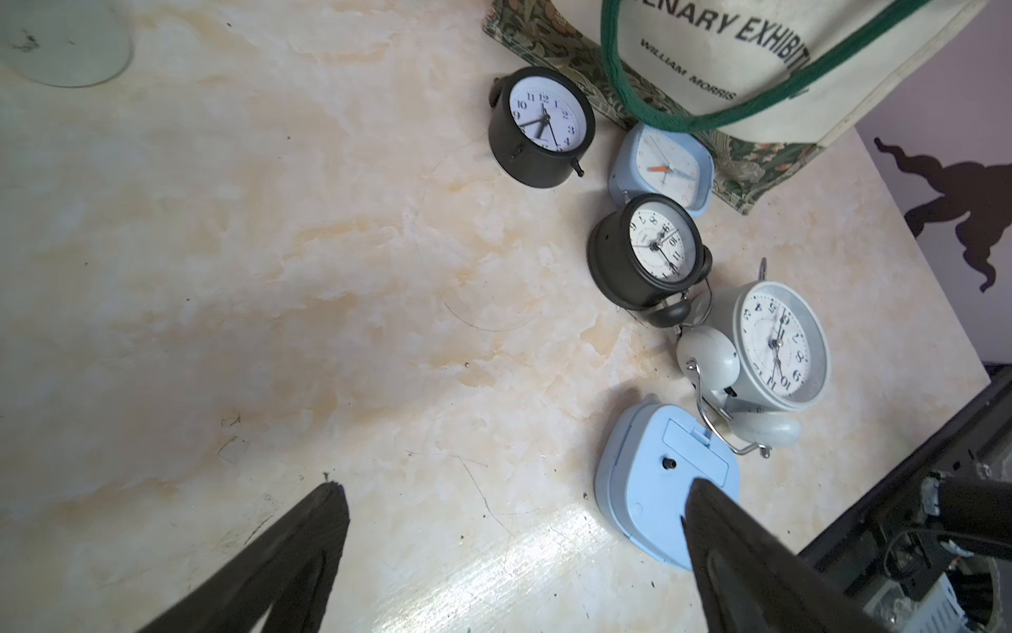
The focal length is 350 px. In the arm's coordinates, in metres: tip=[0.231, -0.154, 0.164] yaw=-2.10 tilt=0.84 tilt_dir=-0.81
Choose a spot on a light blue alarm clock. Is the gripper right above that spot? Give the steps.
Light blue alarm clock: pixel (662, 163)
Where the gripper would land: (441, 462)
Gap right in the picture ≈ 0.192 m
Gap up in the picture ≈ 0.243 m
Picture right, in the arm's axes = (cos(yaw), sin(yaw)) = (cos(-2.10), sin(-2.10)) = (-0.505, -0.863)
Picture up, in the arm's axes = (-sin(yaw), cos(yaw)) = (0.863, -0.505)
Move = gap right · picture right + gap up · picture up = 0.192 · (-0.505, -0.863) + 0.243 · (0.863, -0.505) = (0.113, -0.288) m
New position = tip + move = (0.231, -0.154) + (0.113, -0.288) = (0.344, -0.442) m
Distance to move = √(0.113² + (-0.288)²) = 0.309 m
Lined up (within 0.02 m)? 0.309 ≥ 0.02, so no
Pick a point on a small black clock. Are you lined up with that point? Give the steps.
Small black clock: pixel (543, 115)
Where the gripper would land: (441, 462)
Gap right in the picture ≈ 0.066 m
Gap up in the picture ≈ 0.254 m
Picture right, in the arm's axes = (cos(yaw), sin(yaw)) = (cos(-2.10), sin(-2.10)) = (-0.505, -0.863)
Picture up, in the arm's axes = (-sin(yaw), cos(yaw)) = (0.863, -0.505)
Move = gap right · picture right + gap up · picture up = 0.066 · (-0.505, -0.863) + 0.254 · (0.863, -0.505) = (0.186, -0.185) m
New position = tip + move = (0.231, -0.154) + (0.186, -0.185) = (0.417, -0.339) m
Distance to move = √(0.186² + (-0.185)²) = 0.262 m
Lined up (within 0.02 m)? 0.262 ≥ 0.02, so no
